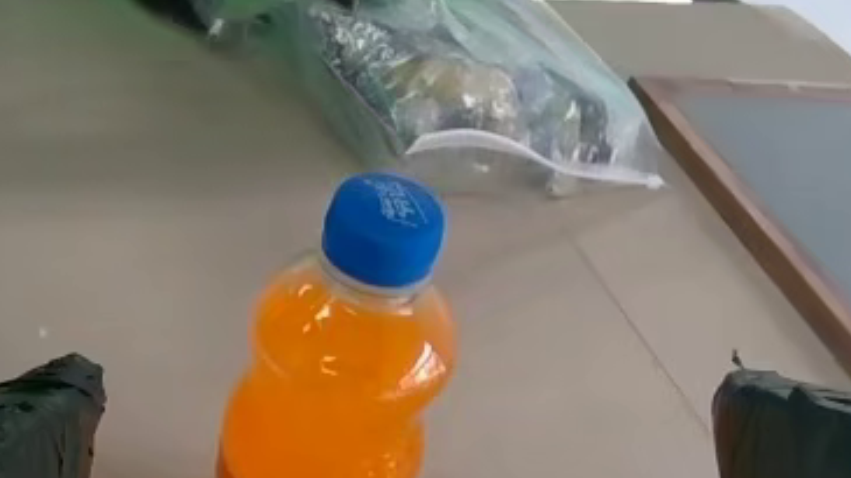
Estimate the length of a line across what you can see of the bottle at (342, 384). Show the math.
Actual span ≈ 4.6 cm
Edges: (253, 356), (422, 410)
Span in the image = √((422 − 253)² + (410 − 356)²) = 177 px
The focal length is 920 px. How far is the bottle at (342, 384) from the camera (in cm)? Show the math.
Depth = focal length × actual span ÷ span in the image = 920 × 4.6 ÷ 177 = 23.9 cm
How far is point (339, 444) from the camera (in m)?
0.241
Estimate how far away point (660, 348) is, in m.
0.421
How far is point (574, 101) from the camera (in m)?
0.458
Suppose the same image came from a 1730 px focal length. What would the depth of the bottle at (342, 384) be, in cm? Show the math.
Depth = focal length × actual span ÷ span in the image = 1730 × 4.6 ÷ 177 = 45.0 cm
